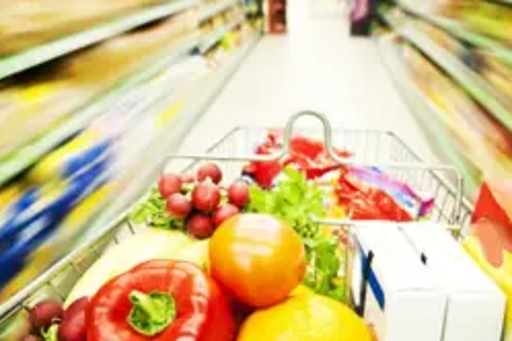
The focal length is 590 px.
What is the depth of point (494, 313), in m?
0.339
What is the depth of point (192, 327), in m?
0.340
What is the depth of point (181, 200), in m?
0.501
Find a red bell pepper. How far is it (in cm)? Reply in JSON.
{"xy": [161, 327], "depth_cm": 34.4}
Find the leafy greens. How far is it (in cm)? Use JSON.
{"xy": [305, 224], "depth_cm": 47.4}
